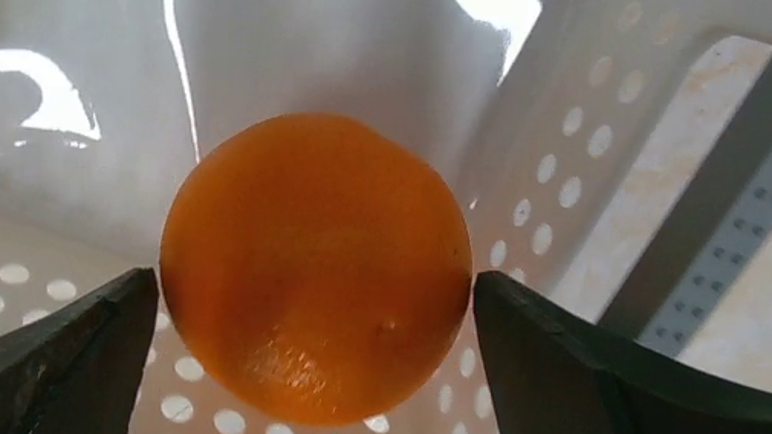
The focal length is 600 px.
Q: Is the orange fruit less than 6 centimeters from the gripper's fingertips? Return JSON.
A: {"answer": true}
